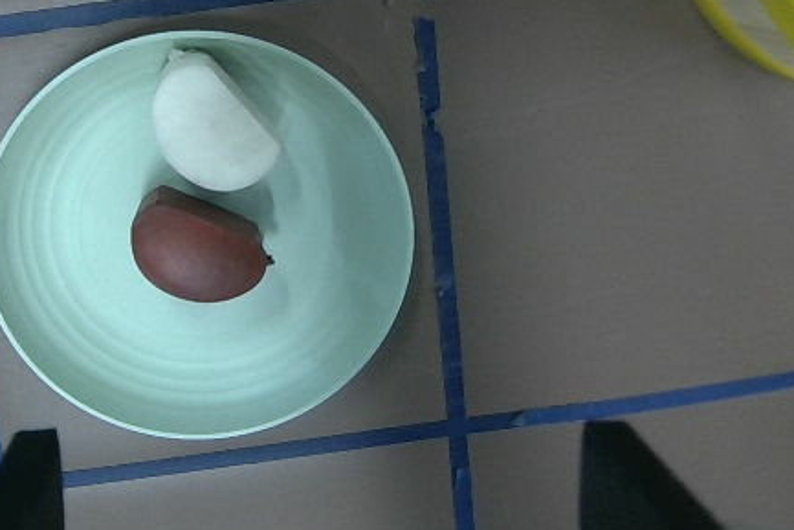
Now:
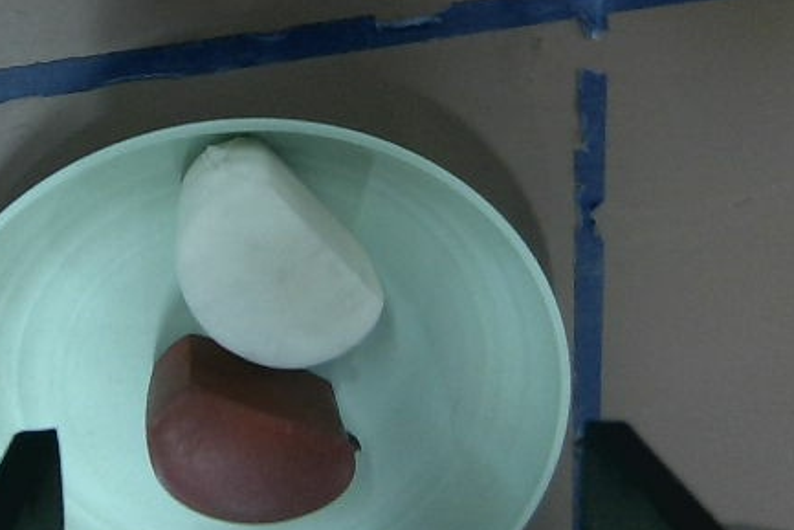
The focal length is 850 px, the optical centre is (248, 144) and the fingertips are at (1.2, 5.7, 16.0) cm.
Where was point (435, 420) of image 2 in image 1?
[331, 259]
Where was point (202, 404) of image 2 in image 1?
[165, 211]
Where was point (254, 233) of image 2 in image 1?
[197, 93]
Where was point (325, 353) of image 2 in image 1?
[244, 178]
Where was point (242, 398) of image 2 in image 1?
[192, 210]
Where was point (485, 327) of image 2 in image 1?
[359, 187]
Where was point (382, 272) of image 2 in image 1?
[293, 153]
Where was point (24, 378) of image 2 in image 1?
[54, 218]
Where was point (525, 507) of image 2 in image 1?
[391, 312]
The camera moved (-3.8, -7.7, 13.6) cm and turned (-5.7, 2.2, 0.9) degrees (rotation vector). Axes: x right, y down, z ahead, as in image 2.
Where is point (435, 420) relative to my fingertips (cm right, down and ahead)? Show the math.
Match in image 1: (331, 259)
Lens distortion: small
Corrected for the turn = (331, 259) rotated by (5.7, -2.2, -0.9) degrees = (299, 172)
Shift in y = 172 − 420 = -248 px
Pixels from centre = 172 − 144 = 28 px
Depth = (focal length × move down − pixels from centre × move ahead) / shift = (850 × (-7.7) − 28 × 13.6) / (-248) = (-6545 − 380.8) / (-248) = -6925.8 / (-248) = 27.9 cm
Right of the camera = (x − centre x) × depth / focal length = (435 − 248) × 27.9 / 850 = 6.1 cm
Down from the camera = (y − centre y) × depth / focal length = (420 − 144) × 27.9 / 850 = 9.1 cm
From the fingertips = (right, down, depth) − fingertips = (6.1, 9.1, 27.9) − (1.2, 5.7, 16.0) = (4.9, 3.4, 11.9) cm
Between the fingers? no
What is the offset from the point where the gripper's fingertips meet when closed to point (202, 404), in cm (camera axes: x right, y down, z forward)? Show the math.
Match in image 1: (165, 211)
Lens distortion: small
Corrected for the turn = (165, 211) rotated by (5.7, -2.2, -0.9) degrees = (133, 128)
Shift in y = 128 − 404 = -276 px
Pixels from centre = 128 − 144 = -16 px
Depth = (focal length × move down − pixels from centre × move ahead) / shift = (850 × (-7.7) − (-16) × 13.6) / (-276) = (-6545 − (-217.6)) / (-276) = -6327.4 / (-276) = 22.9 cm
Right of the camera = (x − centre x) × depth / focal length = (202 − 248) × 22.9 / 850 = -1.2 cm
Down from the camera = (y − centre y) × depth / focal length = (404 − 144) × 22.9 / 850 = 7.0 cm
From the fingertips = (right, down, depth) − fingertips = (-1.2, 7.0, 22.9) − (1.2, 5.7, 16.0) = (-2.4, 1.3, 6.9) cm
Between the fingers? no
